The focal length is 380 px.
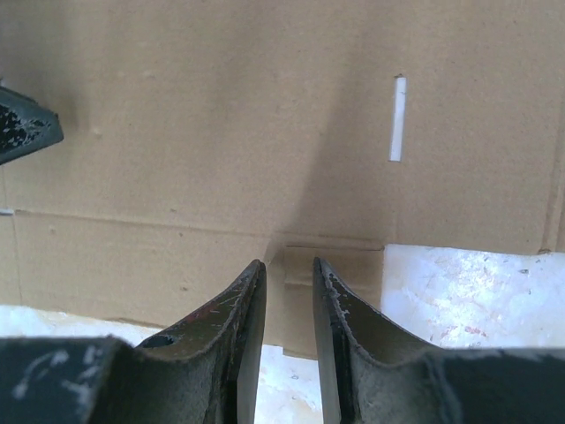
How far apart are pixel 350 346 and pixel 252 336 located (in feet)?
0.15

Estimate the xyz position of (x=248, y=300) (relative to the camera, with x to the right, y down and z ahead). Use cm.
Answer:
(-0.9, 2.4, 10.5)

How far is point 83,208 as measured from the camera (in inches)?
6.90

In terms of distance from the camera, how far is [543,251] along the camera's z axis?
129 millimetres

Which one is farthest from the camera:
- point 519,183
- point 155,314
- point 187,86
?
point 155,314

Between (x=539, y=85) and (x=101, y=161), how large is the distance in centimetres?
17.1

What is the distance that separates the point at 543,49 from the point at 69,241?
0.20 meters

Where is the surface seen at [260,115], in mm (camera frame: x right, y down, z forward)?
(-8, -37, 147)

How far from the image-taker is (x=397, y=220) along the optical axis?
0.14 m

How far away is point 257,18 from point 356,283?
0.11m

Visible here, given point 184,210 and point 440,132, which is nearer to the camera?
point 440,132

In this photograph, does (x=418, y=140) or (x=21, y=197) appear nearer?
(x=418, y=140)

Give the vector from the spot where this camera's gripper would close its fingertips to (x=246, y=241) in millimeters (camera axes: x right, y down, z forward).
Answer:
(-17, -9, 8)

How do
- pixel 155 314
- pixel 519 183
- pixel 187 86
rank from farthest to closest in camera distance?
pixel 155 314 → pixel 187 86 → pixel 519 183

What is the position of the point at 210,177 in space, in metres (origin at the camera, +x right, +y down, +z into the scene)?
(-0.029, -0.014, 0.157)

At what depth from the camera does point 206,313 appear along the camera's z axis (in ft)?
0.30

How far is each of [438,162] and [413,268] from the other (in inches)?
1.59

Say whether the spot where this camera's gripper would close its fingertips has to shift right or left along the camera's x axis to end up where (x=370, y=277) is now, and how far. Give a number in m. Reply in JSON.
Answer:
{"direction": "right", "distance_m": 0.031}

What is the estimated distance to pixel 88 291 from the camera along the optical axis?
18.2cm

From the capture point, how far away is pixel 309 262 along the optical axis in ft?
0.50

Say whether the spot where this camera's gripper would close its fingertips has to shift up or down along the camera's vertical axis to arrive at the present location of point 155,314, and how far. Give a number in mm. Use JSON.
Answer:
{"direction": "down", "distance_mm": 25}

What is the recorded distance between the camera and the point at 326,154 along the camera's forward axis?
14.3 centimetres

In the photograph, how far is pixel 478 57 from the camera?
125mm

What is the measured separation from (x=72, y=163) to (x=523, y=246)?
18.6cm

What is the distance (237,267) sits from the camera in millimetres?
160

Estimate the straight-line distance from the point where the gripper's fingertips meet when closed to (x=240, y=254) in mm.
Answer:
23

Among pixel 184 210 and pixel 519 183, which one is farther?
pixel 184 210
